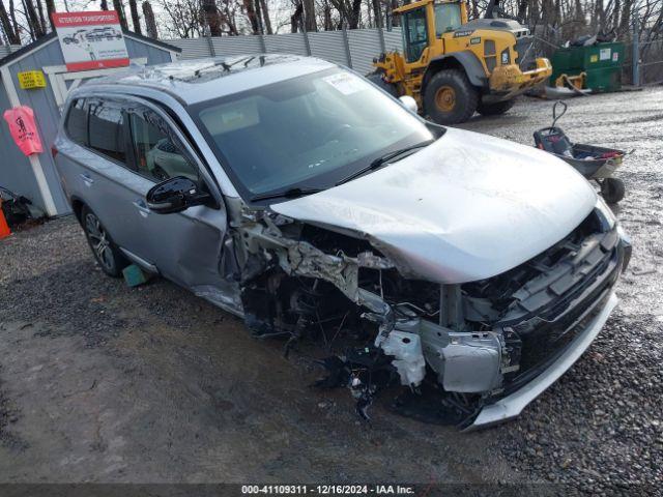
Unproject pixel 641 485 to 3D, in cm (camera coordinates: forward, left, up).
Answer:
(232, -134, -102)

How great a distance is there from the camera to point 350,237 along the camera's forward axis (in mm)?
2869

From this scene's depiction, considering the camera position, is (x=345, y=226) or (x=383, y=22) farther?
(x=383, y=22)

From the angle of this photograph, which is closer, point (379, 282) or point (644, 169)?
point (379, 282)

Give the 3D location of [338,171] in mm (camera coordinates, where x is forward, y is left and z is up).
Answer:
(3287, -41, 472)

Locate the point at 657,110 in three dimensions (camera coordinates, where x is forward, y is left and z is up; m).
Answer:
(10.51, -6.37, 2.70)

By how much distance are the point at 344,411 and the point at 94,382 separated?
1845mm

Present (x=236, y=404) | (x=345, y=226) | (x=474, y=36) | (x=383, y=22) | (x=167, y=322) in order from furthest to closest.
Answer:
(x=383, y=22), (x=474, y=36), (x=167, y=322), (x=236, y=404), (x=345, y=226)

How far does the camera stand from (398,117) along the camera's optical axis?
3941 millimetres

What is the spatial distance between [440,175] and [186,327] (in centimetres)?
237

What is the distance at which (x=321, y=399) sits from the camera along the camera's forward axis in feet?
10.4

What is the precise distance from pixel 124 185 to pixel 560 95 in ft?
44.0

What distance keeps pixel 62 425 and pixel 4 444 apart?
33 centimetres

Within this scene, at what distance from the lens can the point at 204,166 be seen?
336 cm

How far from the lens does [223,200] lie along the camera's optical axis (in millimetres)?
3248

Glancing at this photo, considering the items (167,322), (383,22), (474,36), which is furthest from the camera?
(383,22)

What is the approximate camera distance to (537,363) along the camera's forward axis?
2631 millimetres

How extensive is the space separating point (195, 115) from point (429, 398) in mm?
2265

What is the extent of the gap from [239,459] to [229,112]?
216 cm

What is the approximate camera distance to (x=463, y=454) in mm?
2619

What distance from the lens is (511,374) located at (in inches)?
98.5

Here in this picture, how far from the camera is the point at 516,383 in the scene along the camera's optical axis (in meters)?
2.55

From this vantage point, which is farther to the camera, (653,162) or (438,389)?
(653,162)
